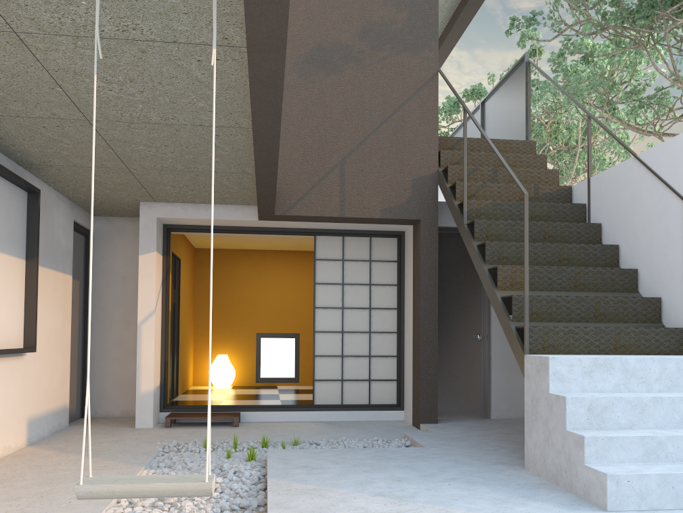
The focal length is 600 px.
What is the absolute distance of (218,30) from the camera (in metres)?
2.62

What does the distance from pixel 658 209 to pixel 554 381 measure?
1.74 m

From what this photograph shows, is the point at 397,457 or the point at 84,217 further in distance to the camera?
the point at 84,217

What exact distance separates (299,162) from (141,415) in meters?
2.86

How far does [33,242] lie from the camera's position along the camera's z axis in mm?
4709

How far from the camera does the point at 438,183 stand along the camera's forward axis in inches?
235

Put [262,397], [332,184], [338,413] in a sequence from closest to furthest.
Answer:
[332,184], [338,413], [262,397]

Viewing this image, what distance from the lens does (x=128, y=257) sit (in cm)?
659

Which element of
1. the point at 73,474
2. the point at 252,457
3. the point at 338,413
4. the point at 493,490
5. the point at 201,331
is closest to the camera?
the point at 493,490

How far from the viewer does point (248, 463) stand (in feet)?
13.4

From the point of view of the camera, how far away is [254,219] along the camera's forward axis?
6001 millimetres

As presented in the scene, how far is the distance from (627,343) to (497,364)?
2.28 metres

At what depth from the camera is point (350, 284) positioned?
256 inches

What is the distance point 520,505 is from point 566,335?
134 centimetres

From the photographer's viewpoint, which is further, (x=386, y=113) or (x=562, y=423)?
(x=386, y=113)

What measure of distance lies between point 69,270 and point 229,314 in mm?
3390

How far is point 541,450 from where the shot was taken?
138 inches

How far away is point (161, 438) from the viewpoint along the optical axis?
5.04 metres

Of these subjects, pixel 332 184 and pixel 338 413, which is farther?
pixel 338 413

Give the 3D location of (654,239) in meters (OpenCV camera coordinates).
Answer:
(2.28, -0.12, 4.39)

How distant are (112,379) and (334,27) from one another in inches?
170

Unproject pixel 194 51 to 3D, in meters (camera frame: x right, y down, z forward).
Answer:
(-0.67, -0.92, 2.80)

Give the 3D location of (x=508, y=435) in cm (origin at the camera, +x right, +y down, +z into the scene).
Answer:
(144, 153, 501)
